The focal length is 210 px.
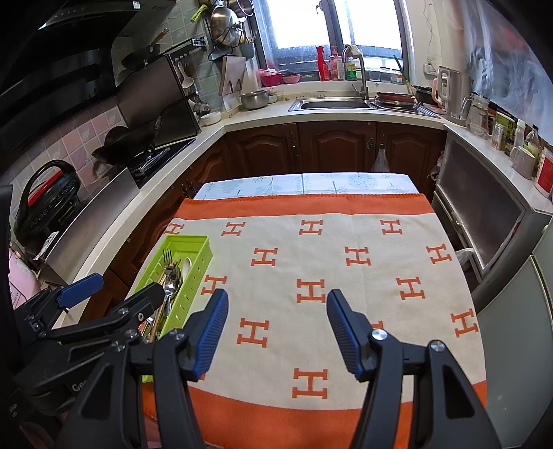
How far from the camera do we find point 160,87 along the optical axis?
65.8 centimetres

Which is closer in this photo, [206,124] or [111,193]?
[111,193]

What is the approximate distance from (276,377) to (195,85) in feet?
4.239

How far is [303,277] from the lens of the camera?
35.0 centimetres

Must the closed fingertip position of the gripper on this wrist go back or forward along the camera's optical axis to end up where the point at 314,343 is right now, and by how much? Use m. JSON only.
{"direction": "forward", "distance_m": 0.138}

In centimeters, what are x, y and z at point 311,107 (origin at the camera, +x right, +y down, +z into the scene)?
(17.3, -66.0, 91.4)

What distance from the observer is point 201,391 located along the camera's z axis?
0.754 ft

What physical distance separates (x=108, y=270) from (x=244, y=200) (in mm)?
398

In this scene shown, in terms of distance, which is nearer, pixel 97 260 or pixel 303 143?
pixel 97 260

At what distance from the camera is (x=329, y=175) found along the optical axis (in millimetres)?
585

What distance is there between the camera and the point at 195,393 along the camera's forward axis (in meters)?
0.227

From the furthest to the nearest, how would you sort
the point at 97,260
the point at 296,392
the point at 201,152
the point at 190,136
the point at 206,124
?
the point at 206,124
the point at 190,136
the point at 201,152
the point at 97,260
the point at 296,392

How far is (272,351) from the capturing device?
268 mm

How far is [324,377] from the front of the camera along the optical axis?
0.749 feet

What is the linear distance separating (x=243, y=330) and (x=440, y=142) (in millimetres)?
1116

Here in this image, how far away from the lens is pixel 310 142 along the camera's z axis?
2.947 feet

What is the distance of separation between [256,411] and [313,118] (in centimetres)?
98.0

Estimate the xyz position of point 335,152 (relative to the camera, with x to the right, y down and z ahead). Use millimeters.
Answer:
(274, -401, 911)

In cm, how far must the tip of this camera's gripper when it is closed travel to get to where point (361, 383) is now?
20.4

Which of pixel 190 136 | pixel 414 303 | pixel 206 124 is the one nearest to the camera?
pixel 414 303

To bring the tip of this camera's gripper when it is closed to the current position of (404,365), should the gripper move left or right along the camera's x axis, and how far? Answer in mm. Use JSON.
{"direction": "right", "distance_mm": 50}

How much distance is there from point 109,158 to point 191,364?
89.3 cm

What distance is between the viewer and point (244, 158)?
39.99 inches

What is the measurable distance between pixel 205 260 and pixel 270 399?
27.4 centimetres

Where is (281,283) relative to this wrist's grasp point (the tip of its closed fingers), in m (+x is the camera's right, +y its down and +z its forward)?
(0.006, 0.040, 0.220)

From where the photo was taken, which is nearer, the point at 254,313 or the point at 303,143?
the point at 254,313

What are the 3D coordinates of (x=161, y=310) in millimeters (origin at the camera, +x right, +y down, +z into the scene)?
(-208, 130, 322)
